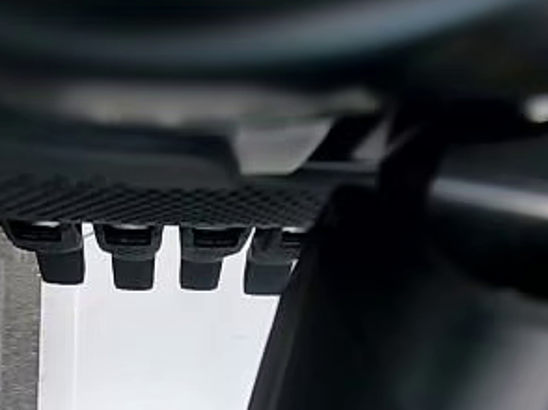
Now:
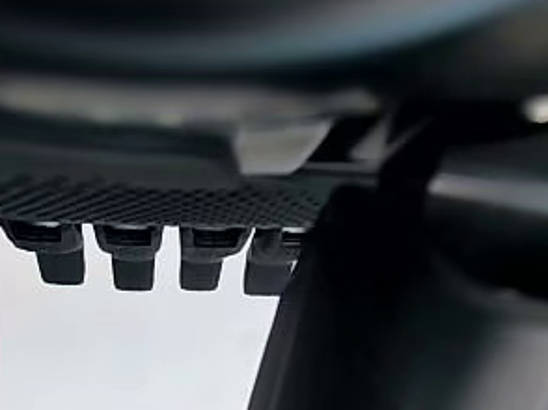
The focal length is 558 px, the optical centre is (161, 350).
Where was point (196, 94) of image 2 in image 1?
on the gripper
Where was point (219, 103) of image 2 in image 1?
on the gripper
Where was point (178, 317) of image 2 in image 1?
hidden
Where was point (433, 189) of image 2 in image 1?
on the gripper
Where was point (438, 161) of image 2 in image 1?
on the gripper
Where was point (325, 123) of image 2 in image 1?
on the gripper
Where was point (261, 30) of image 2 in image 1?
on the gripper
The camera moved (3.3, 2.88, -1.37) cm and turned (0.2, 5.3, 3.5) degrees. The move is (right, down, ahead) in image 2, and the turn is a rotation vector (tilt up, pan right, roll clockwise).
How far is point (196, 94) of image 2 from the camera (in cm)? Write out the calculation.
In image 1: it moves with the camera, so can't triangulate
Depth ≈ 4.8 cm
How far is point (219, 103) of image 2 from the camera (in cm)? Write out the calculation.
In image 1: it moves with the camera, so can't triangulate
Depth ≈ 4.9 cm
